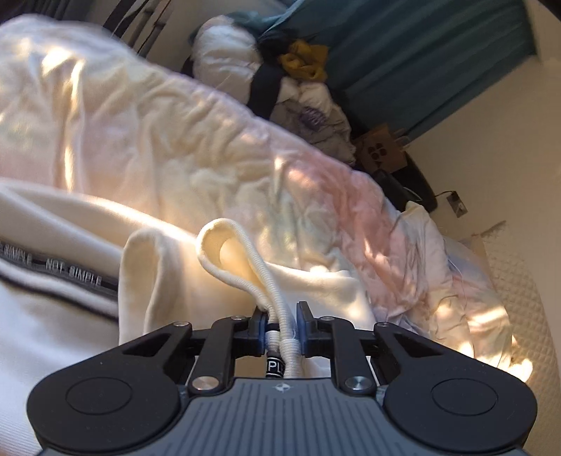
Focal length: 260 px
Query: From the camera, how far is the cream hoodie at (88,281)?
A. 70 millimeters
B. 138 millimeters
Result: B
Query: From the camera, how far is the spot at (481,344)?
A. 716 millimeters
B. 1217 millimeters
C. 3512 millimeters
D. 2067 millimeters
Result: A
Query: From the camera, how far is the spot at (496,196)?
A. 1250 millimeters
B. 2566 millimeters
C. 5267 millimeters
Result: A
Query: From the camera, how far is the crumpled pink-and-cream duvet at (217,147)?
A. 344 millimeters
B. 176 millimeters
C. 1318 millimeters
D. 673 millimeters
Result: A
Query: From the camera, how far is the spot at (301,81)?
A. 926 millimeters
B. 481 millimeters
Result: A
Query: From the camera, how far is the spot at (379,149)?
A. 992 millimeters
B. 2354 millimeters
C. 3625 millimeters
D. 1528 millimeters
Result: D
